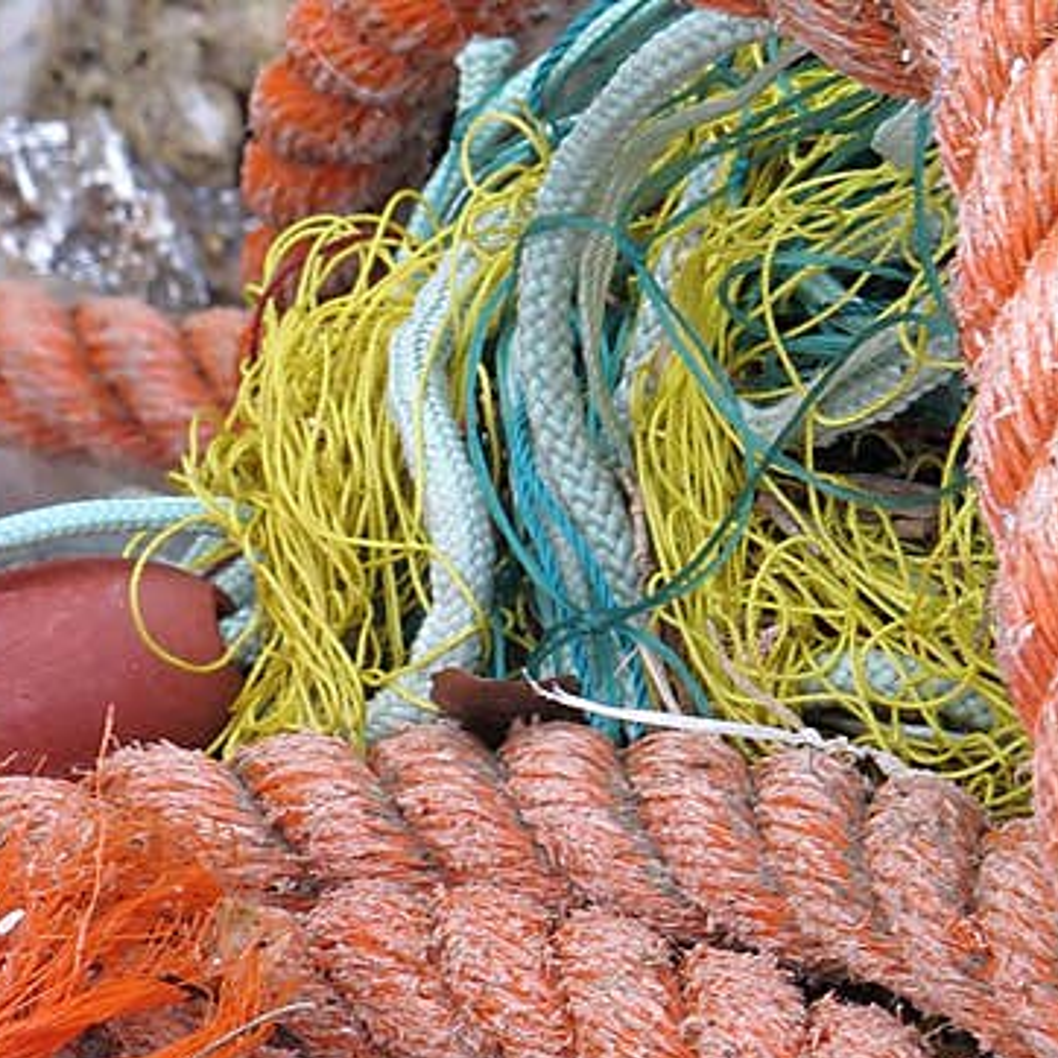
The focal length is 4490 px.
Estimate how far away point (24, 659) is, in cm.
102.8
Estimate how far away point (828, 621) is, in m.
1.013
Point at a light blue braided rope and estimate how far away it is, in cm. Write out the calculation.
Position in the image: (439, 407)
Edges: (416, 723), (474, 39)
Apparent size = √((474 - 416)² + (723 - 39)²) = 686 px
True size ≈ 15.8 cm
Depth = focal length · true size / apparent size = 4490 · 15.8 / 686 = 103.4 cm
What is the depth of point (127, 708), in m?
1.040
